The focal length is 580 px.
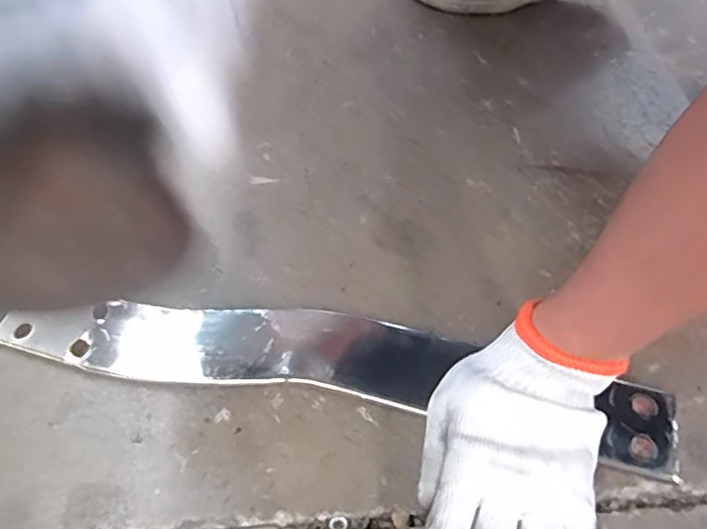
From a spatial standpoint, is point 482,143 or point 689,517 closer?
point 689,517

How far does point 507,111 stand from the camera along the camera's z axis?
0.547m

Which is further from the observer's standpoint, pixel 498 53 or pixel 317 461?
pixel 498 53

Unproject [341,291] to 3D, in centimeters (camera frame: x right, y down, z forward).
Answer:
(-0.9, 2.0, 43.9)

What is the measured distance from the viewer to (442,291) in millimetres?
436

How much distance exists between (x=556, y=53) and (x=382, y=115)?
20.2 cm

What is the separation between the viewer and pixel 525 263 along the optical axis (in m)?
0.449

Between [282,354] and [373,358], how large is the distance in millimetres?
63

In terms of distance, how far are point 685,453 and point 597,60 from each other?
1.280 feet

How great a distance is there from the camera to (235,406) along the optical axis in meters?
0.392

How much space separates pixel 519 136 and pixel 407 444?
0.982 ft

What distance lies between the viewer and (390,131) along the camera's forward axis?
0.537 meters

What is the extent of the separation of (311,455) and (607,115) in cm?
40.4

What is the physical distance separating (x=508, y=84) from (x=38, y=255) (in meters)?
0.471

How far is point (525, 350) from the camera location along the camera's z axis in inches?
13.63

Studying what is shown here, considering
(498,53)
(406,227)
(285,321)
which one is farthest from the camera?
(498,53)

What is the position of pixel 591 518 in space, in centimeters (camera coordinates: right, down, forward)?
(13.2, 14.1, 32.5)

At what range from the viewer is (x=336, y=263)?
0.453 metres

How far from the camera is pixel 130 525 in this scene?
13.99 inches

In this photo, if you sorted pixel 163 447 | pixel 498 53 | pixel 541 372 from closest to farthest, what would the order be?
pixel 541 372 → pixel 163 447 → pixel 498 53

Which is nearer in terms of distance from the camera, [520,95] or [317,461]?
[317,461]

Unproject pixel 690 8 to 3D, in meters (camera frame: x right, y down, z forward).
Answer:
(0.364, -0.277, 0.633)

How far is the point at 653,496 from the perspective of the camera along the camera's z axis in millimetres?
365
